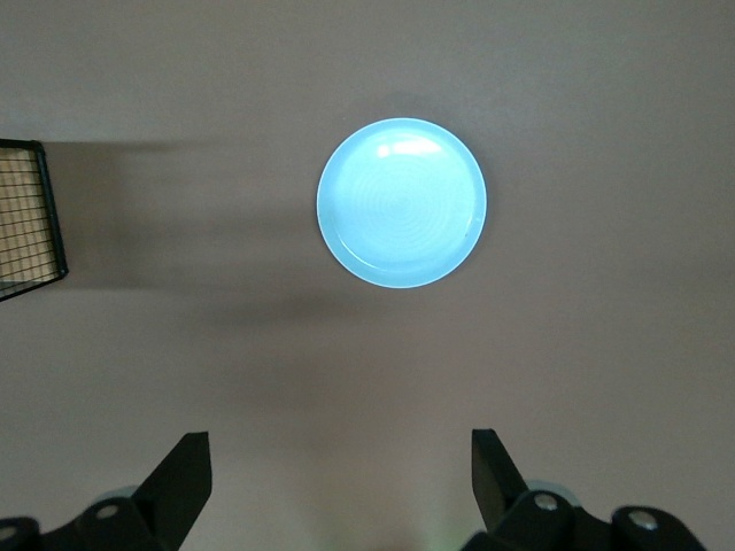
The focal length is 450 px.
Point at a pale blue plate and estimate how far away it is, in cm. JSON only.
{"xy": [402, 198], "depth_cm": 49.7}
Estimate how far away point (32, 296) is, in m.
0.547
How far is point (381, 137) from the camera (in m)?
0.479
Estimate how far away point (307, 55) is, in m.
0.465
